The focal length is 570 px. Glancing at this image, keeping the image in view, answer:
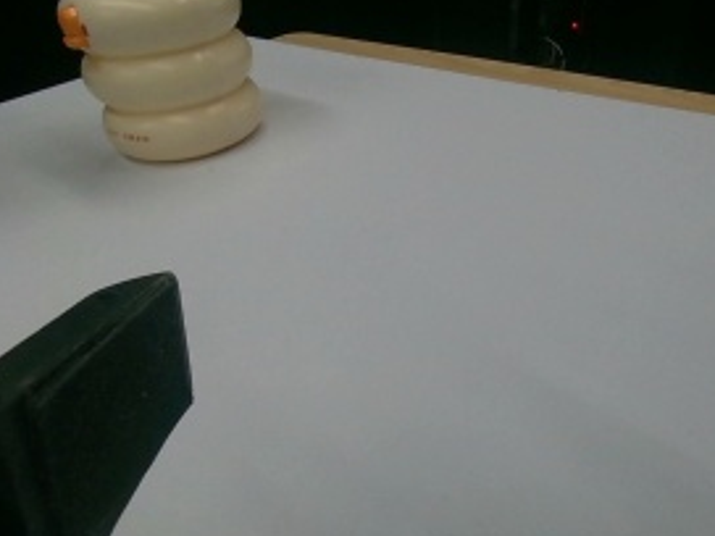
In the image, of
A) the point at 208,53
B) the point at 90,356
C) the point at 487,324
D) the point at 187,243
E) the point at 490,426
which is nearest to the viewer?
the point at 90,356

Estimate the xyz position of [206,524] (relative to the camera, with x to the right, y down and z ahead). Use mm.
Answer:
(-42, 73, 166)

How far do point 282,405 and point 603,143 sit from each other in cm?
24.6

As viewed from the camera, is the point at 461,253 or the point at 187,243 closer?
the point at 461,253

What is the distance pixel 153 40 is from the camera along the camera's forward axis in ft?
1.073

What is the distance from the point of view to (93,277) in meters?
0.278

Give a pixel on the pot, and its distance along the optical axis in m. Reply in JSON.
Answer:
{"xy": [172, 61], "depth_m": 0.337}

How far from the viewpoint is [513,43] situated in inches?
62.39

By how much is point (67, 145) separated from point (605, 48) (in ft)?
5.557

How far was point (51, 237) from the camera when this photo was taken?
1.031ft

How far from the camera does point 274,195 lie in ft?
1.060

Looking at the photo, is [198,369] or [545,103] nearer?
[198,369]

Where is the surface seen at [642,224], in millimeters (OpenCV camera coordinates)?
(133, -20, 254)

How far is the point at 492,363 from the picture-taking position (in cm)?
19.9

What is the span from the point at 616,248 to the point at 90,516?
0.229 meters

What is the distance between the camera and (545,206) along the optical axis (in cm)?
27.8

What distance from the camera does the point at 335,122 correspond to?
0.399 metres

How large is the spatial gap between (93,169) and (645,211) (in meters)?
0.328
